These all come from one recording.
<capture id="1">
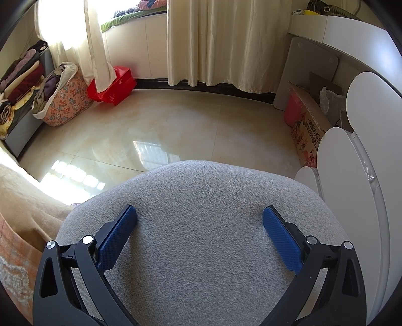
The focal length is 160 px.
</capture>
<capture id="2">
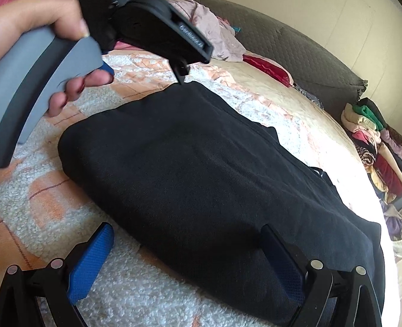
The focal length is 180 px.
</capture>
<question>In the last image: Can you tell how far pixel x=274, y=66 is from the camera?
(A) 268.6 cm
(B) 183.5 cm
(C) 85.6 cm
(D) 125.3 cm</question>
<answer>(D)</answer>
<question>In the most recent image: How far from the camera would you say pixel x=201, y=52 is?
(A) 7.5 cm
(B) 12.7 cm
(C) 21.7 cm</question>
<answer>(B)</answer>
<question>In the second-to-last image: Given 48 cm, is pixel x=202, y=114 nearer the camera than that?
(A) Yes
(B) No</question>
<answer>(B)</answer>
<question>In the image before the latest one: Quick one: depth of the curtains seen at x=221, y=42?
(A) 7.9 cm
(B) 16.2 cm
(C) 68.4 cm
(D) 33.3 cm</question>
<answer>(C)</answer>
